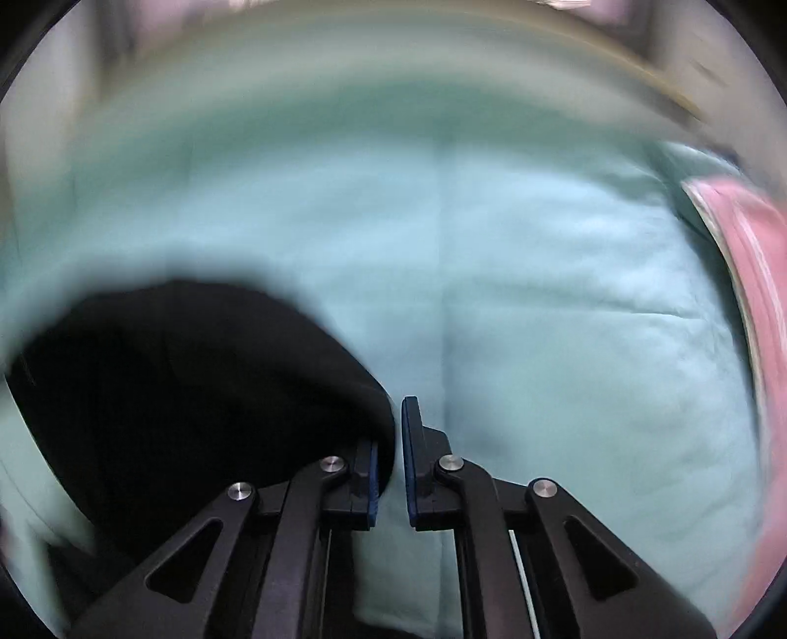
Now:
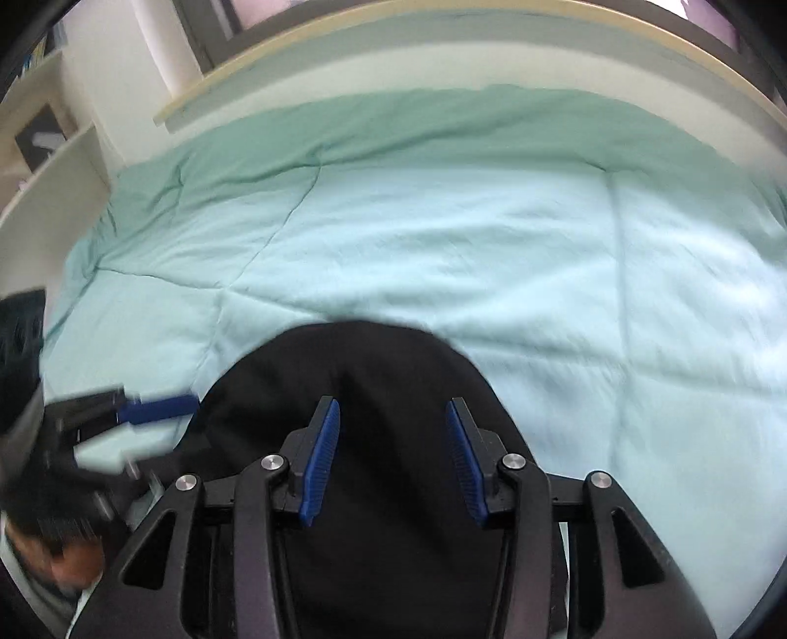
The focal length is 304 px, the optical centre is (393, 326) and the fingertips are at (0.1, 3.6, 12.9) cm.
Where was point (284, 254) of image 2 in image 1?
[156, 226]
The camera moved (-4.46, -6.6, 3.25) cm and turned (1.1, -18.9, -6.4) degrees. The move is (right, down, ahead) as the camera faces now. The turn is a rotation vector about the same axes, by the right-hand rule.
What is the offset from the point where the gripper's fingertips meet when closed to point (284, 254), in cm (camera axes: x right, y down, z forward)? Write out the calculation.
In image 1: (156, 226)
Lens distortion: too large to triangulate
Estimated depth ≈ 30.2 cm
Right of the camera ≈ -11.6 cm
Down from the camera ≈ -7.6 cm
Offset = (right, down, depth) − fingertips = (-11.6, -7.6, 30.2) − (0.1, 3.6, 12.9) = (-11.7, -11.2, 17.3) cm
Would closing now pinch that exact spot? no
